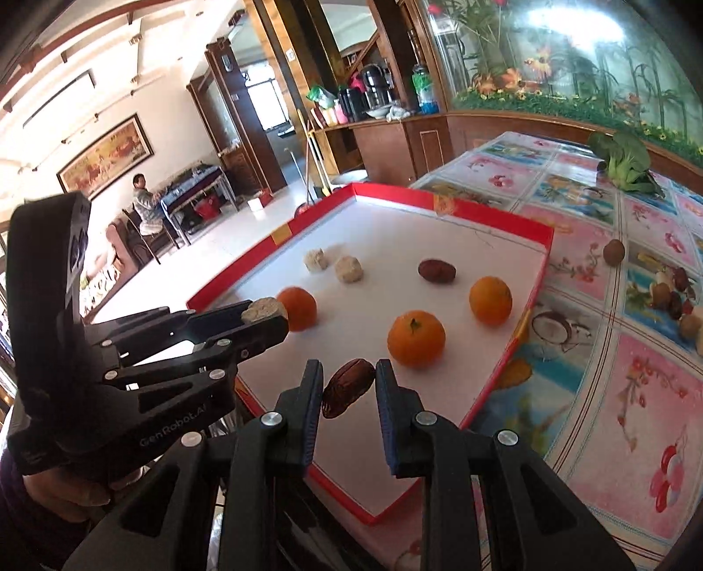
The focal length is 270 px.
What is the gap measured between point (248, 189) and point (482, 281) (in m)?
4.176

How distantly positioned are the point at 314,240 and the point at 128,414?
0.263 metres

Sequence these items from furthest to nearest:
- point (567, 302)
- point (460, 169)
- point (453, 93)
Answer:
point (453, 93) > point (460, 169) > point (567, 302)

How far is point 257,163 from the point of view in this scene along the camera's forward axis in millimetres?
3110

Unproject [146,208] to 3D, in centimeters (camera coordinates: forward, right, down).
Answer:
(257.1, -253.7, -111.4)

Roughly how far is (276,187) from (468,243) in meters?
3.634

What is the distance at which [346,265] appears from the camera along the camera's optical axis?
0.228 m

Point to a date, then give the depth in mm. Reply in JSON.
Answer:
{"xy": [346, 387], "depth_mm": 109}

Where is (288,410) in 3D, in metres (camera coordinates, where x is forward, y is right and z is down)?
(0.084, -0.020, 0.038)

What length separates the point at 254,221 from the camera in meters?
2.753

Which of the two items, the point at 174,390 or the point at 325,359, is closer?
the point at 174,390

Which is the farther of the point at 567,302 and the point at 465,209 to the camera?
the point at 465,209

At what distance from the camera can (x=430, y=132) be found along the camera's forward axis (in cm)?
121.2

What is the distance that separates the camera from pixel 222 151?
3.634 meters

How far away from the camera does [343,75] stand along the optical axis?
1572mm

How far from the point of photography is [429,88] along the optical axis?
1055 mm

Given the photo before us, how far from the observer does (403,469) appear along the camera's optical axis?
0.065 meters

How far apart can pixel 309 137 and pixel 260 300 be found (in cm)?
203.4
